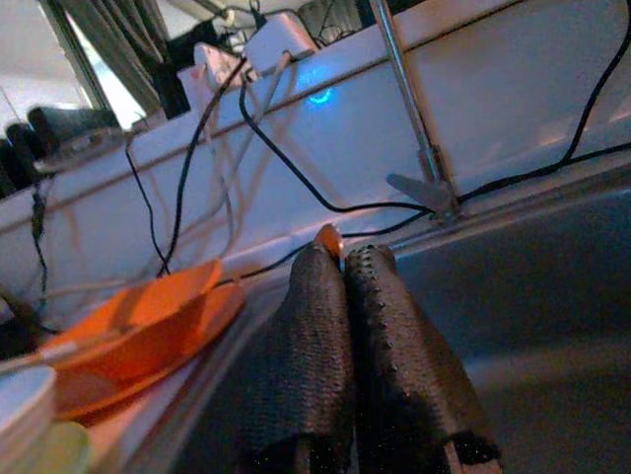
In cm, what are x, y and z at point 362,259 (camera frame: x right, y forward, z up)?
(1.1, 8.9, -0.6)

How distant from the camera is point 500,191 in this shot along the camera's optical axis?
46.8 centimetres

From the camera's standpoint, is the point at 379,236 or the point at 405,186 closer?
the point at 405,186

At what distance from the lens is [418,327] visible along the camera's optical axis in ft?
0.217

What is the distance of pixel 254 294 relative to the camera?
1.543ft

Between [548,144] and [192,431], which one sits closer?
[192,431]

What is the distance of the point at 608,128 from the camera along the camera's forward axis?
436 mm

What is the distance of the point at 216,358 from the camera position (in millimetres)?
358

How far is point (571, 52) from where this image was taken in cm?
41.1

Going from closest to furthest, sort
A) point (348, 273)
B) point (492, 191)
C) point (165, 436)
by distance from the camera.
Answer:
point (348, 273)
point (165, 436)
point (492, 191)

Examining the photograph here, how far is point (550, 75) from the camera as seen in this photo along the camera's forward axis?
42.2 cm

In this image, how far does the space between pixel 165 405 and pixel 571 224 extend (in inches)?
15.97

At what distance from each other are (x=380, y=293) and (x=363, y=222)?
43.2 cm

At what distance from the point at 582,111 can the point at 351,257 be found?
465mm

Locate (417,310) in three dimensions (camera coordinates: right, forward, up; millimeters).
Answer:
(19, 71, -14)

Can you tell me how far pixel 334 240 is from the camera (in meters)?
0.101

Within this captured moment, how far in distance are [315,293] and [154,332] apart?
11.88 inches

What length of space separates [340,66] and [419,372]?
0.433 m

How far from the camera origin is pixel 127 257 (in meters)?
0.580

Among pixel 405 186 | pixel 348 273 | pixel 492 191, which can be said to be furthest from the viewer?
pixel 492 191

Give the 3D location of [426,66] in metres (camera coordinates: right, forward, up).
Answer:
(0.125, 0.438, 0.184)

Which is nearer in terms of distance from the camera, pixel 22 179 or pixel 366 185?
pixel 366 185

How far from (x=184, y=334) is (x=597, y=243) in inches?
15.88
